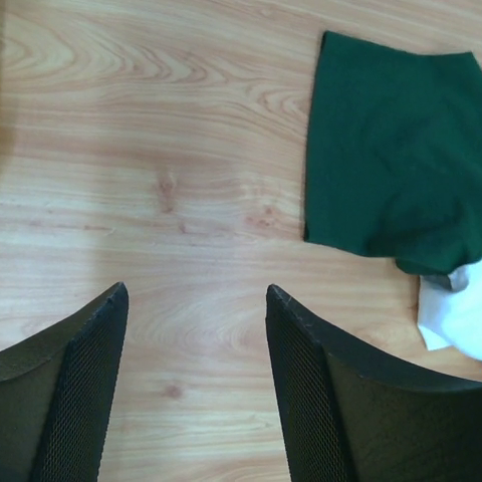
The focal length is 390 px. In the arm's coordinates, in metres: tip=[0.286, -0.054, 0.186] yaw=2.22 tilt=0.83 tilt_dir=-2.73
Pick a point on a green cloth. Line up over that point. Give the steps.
Green cloth: pixel (409, 163)
Where the gripper would land: (143, 256)
Gap right in the picture ≈ 0.241 m
Gap up in the picture ≈ 0.083 m
Picture right, in the arm's axes = (cos(yaw), sin(yaw)) = (cos(2.22), sin(2.22)) = (-0.605, 0.797)
Picture up, in the arm's axes = (-sin(yaw), cos(yaw)) = (-0.797, -0.605)
Move = gap right × picture right + gap up × picture up = 0.241 × (-0.605, 0.797) + 0.083 × (-0.797, -0.605) = (-0.212, 0.142) m
Target = tip + move = (0.286, -0.054) + (-0.212, 0.142) = (0.074, 0.088) m
Length of the move = √((-0.212)² + 0.142²) = 0.255 m
Already lined up (within 0.02 m)? 0.255 ≥ 0.02, so no
